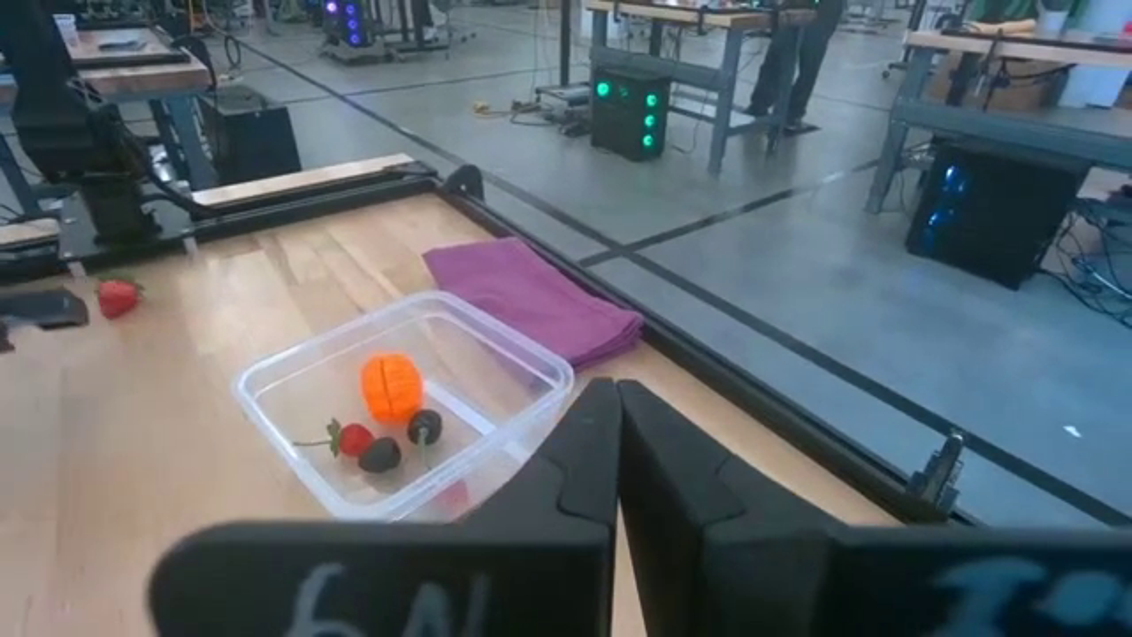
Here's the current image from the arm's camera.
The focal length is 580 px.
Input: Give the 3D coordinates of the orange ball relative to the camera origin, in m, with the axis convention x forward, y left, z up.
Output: (0.408, 0.122, -0.046)
